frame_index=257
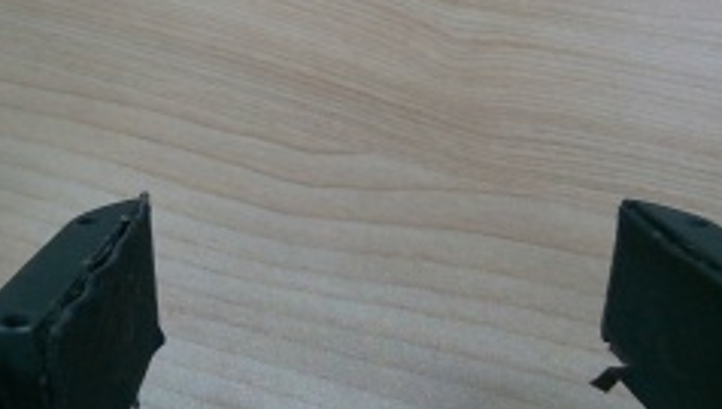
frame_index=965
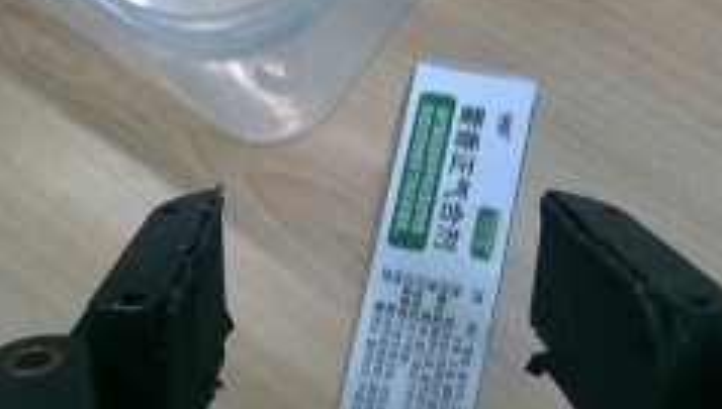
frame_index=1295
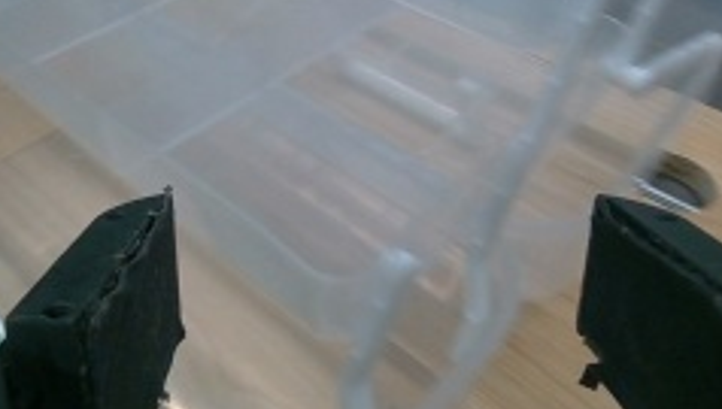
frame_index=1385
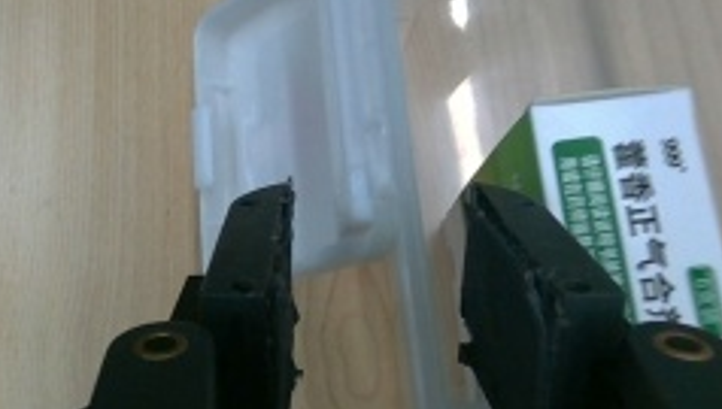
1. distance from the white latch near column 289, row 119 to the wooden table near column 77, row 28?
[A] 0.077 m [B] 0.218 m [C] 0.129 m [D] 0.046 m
C
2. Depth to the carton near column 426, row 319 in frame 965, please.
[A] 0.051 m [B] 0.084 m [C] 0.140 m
C
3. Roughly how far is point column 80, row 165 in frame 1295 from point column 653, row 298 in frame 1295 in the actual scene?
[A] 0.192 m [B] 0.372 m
B
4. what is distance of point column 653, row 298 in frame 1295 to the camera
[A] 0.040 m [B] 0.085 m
B
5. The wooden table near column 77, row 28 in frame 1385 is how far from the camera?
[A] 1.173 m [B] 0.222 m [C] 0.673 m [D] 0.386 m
B
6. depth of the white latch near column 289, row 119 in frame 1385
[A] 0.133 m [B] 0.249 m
A
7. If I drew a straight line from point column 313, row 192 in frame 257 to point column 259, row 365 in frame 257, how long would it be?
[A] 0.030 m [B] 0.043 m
B
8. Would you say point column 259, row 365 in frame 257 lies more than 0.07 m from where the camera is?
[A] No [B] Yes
B
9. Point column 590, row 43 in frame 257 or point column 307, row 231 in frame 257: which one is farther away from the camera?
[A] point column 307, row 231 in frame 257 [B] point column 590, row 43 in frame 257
B
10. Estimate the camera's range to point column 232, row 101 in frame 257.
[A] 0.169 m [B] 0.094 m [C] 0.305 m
A
